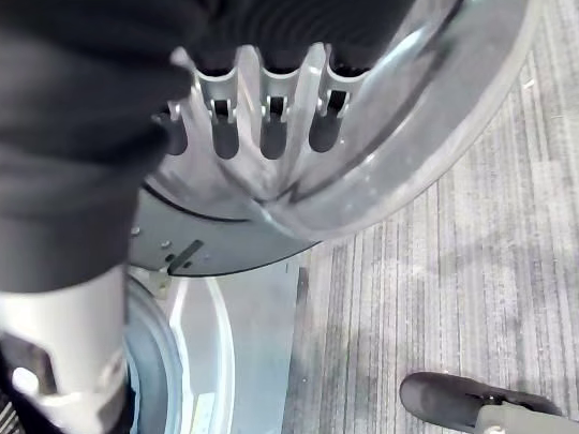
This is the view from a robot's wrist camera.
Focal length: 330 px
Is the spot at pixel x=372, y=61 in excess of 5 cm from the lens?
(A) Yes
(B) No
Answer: (A)
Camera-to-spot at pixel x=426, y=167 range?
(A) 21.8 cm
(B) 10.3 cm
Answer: (A)
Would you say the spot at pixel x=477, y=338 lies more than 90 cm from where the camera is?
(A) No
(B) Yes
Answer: (A)
